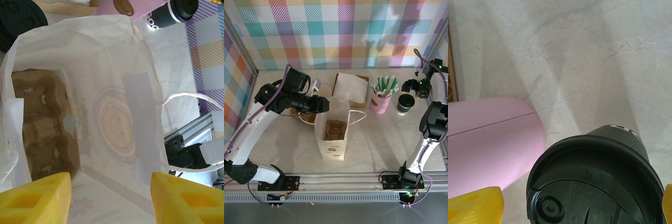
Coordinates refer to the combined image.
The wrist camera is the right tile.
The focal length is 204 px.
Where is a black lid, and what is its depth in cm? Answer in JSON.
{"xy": [594, 195], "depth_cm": 10.6}
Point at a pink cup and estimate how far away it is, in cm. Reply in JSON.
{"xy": [473, 140], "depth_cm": 15.3}
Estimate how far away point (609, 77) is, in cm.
21.3
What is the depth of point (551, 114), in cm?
24.2
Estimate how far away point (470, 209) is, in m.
0.070
